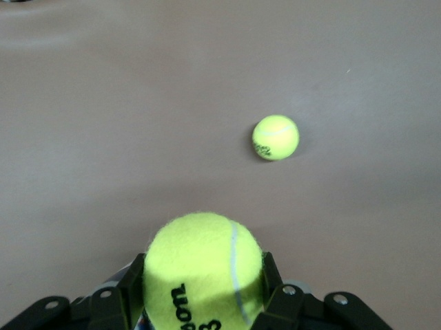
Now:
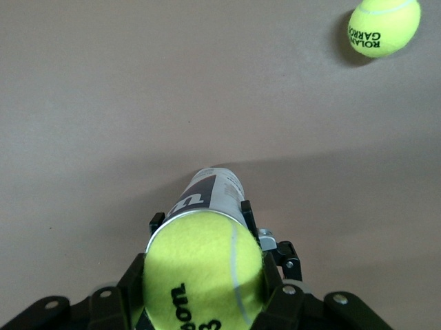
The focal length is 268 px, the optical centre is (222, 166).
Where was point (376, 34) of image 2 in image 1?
[267, 147]
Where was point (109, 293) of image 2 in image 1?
on the gripper
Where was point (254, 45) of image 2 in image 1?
[187, 142]
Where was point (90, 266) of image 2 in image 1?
hidden
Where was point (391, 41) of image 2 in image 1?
[278, 153]
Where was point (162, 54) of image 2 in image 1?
[117, 144]
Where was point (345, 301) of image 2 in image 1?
on the gripper
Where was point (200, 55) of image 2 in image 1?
[146, 147]
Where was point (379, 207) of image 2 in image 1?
[286, 274]
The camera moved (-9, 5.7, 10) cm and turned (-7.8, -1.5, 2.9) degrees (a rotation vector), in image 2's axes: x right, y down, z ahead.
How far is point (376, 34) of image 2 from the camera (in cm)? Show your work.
In image 1: (267, 147)
Lens distortion: small
Without the rotation = (267, 147) rotated by (7.8, 1.5, -2.9) degrees = (273, 107)
Shift in x = 273 - 376 = -103 px
Pixels from centre = 273 - 222 = 51 px
Depth = (focal length * move right - pixels from centre * move ahead) / shift = (268 * (-9) - 51 * 10) / (-103) = (-2412 - 510) / (-103) = -2922 / (-103) = 28.4 cm
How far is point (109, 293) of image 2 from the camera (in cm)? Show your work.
In image 1: it moves with the camera, so can't triangulate
Depth: about 11.2 cm
